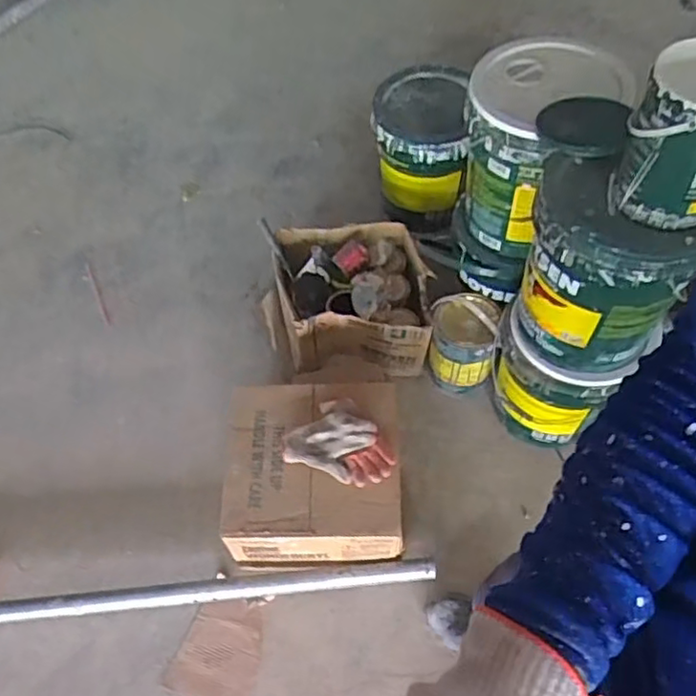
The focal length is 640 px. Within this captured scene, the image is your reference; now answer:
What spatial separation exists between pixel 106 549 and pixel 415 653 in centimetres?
77.4

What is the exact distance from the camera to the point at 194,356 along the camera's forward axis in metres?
1.788

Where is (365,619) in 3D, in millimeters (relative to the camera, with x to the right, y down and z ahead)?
(39, 597, 1346)

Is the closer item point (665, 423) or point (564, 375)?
point (665, 423)

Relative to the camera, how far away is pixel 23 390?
1.824 metres

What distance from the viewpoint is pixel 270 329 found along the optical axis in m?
1.818

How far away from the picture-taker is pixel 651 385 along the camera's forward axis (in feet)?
1.240

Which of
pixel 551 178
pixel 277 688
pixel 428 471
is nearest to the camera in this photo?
pixel 551 178

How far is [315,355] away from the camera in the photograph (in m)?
1.712

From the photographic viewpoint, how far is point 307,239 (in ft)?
5.759

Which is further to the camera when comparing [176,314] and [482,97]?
[176,314]

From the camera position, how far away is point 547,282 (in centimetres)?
116.0

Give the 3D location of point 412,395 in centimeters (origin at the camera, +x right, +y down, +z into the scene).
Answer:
(16.7, 12.7, 167.8)

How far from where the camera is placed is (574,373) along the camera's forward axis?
128.3 centimetres

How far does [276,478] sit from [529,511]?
24.34 inches

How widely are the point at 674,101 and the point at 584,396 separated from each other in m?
0.593

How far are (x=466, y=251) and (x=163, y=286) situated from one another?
94.2 cm

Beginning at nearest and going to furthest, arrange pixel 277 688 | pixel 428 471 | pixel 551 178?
pixel 551 178
pixel 277 688
pixel 428 471

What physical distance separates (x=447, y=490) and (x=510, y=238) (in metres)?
0.598

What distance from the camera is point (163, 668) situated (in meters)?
1.314

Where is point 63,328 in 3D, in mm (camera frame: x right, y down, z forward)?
(-830, -51, 1901)

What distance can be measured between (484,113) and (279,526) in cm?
87.7
